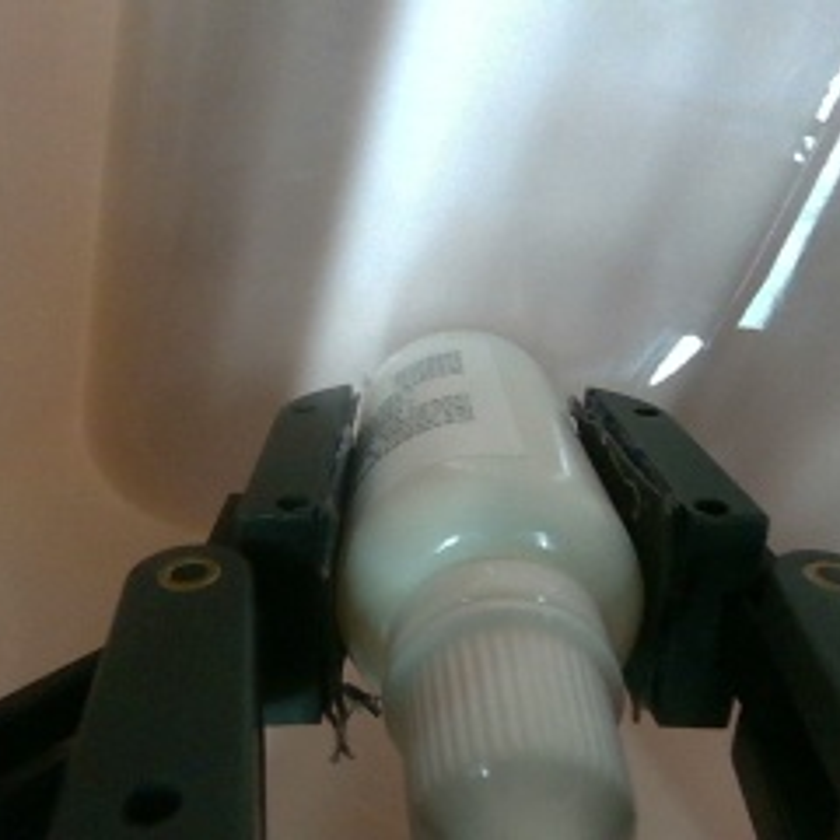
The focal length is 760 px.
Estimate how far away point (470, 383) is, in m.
0.091
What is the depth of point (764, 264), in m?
0.111
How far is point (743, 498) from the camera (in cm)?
7.6
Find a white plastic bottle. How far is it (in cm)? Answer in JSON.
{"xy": [488, 586], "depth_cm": 6.9}
